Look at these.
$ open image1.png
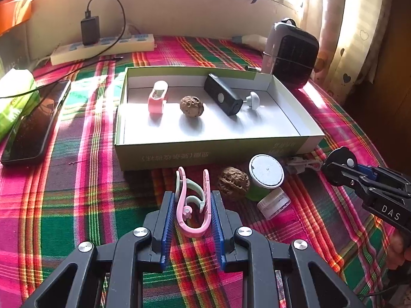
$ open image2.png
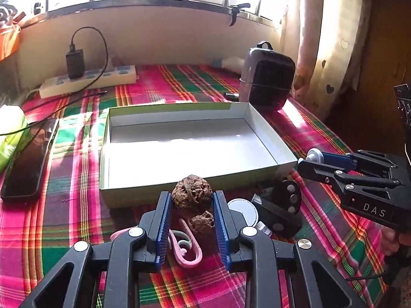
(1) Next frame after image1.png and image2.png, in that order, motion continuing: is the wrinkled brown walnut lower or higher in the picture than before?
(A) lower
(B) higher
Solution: A
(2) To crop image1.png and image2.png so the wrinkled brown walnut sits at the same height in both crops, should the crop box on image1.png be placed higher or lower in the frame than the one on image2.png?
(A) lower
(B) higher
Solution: B
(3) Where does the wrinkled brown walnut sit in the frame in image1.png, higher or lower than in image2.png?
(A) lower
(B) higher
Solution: B
